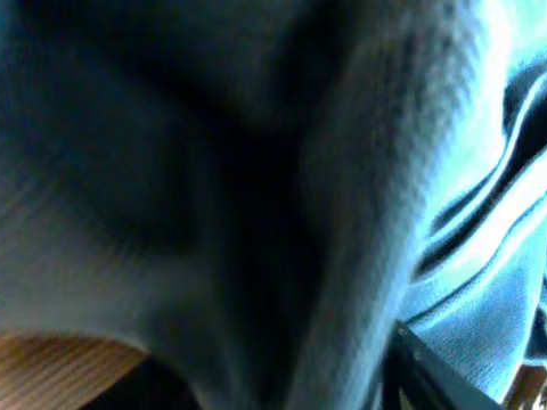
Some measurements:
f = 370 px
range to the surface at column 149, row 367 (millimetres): 70
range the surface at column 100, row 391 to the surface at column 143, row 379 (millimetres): 12
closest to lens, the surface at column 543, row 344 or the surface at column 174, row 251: surface at column 174, row 251
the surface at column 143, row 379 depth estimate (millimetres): 68
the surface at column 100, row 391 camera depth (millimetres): 73
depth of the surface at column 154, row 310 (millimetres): 78
